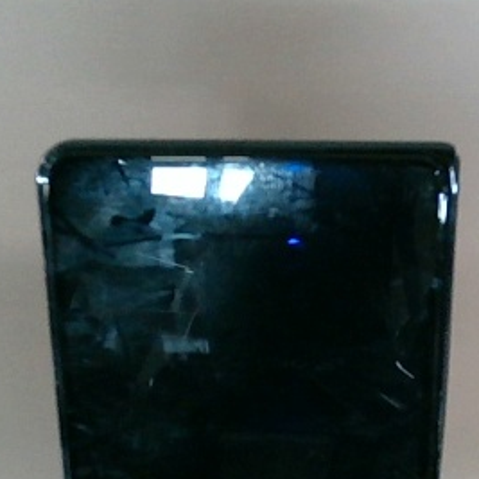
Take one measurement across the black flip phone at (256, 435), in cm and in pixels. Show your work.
Physical span ≈ 6.9 cm
Opposite edges: (61, 435), (440, 435)
Apparent span = 440 − 61 = 379 px
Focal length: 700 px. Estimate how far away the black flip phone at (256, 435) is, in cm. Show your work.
Distance = focal length × physical span / apparent span = 700 × 6.9 / 379 = 12.7 cm
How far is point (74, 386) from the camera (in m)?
0.125
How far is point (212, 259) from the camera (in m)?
0.118
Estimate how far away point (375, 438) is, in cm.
12.5
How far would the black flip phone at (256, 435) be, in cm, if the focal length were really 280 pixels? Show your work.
Distance = focal length × physical span / apparent span = 280 × 6.9 / 379 = 5.1 cm
